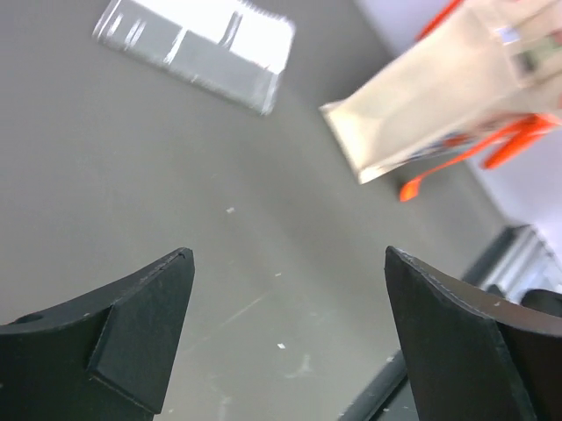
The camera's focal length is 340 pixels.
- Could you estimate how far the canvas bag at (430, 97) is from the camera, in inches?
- The canvas bag at (430, 97) sits about 18.4 inches away.
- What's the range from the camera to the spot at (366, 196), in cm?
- That's 57.2 centimetres.
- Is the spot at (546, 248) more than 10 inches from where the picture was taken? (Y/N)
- Y.
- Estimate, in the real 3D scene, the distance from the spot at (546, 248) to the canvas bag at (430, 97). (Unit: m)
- That's roughly 0.506 metres.
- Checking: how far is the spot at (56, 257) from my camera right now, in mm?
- About 360 millimetres.
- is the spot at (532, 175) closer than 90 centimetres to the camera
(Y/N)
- Y.
